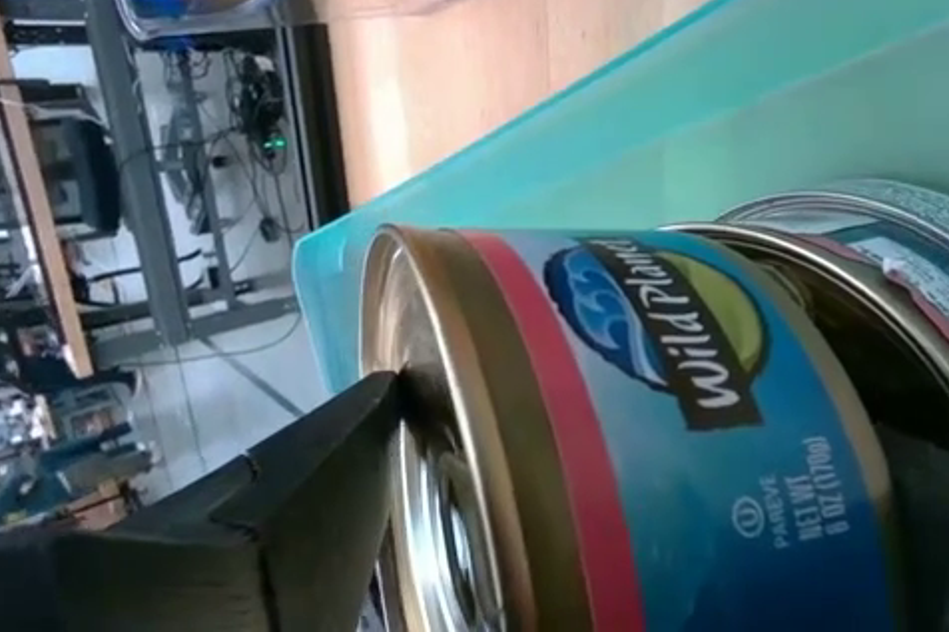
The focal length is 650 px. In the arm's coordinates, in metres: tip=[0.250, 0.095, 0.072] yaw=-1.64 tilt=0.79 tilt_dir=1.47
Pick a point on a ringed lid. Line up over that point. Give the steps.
Ringed lid: at (433, 493)
Where the gripper would land: (567, 392)
Offset right in the image ≈ -0.003 m
Offset up in the image ≈ -0.008 m
Image right, in the arm's axes = (cos(yaw), sin(yaw)) = (cos(-1.64), sin(-1.64)) = (-0.069, -0.998)
Image up, in the arm's axes = (-sin(yaw), cos(yaw)) = (0.998, -0.069)
Move = offset right × image right + offset up × image up = -0.003 × (-0.069, -0.998) + (-0.008) × (0.998, -0.069) = (-0.008, 0.004) m
New position = tip + move = (0.250, 0.095) + (-0.008, 0.004) = (0.242, 0.099) m
Length of the move = √((-0.008)² + 0.004²) = 0.009 m
Lined up already (within 0.02 m)? 0.009 < 0.02, so yes
